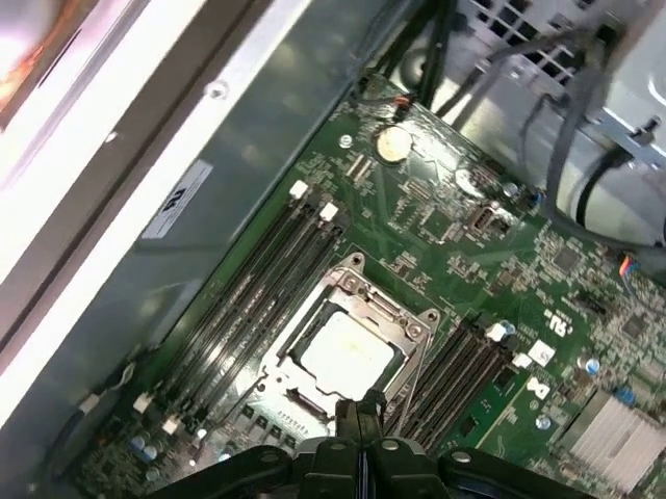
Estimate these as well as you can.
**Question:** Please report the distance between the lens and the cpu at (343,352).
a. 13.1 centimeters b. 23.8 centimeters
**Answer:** b.

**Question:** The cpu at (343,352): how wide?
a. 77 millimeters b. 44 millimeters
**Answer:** b.

